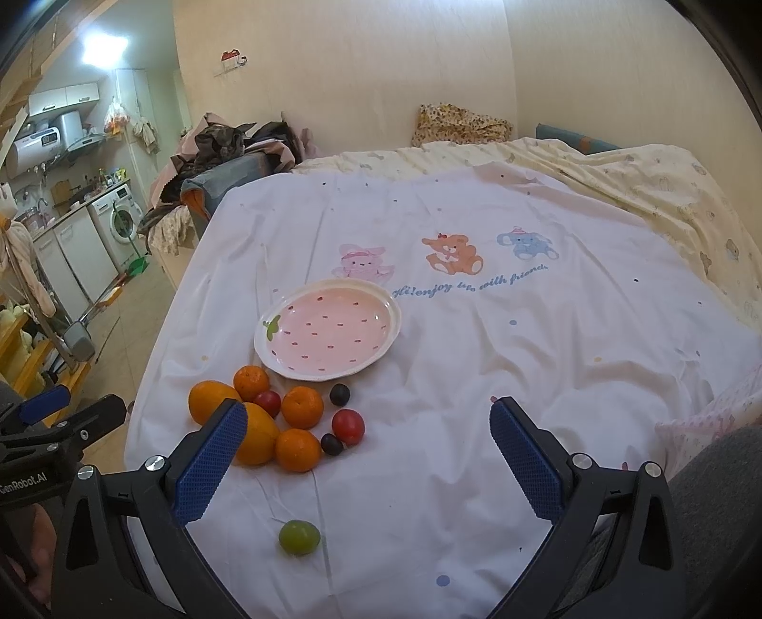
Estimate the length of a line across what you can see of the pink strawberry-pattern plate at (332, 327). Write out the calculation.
Actual size ≈ 19.8 cm
Opposite edges: (255, 350), (399, 309)
Size in pixels = √((399 − 255)² + (350 − 309)²) = 150 px
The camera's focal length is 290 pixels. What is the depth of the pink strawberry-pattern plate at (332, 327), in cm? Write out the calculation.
Distance from the camera = focal length × actual size ÷ size in pixels = 290 × 19.8 ÷ 150 = 38.3 cm
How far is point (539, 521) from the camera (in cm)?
16.5
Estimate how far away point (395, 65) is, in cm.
123.8
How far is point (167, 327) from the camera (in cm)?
44.4
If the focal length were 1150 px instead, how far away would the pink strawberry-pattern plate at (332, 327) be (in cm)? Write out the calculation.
Distance from the camera = focal length × actual size ÷ size in pixels = 1150 × 19.8 ÷ 150 = 151.8 cm
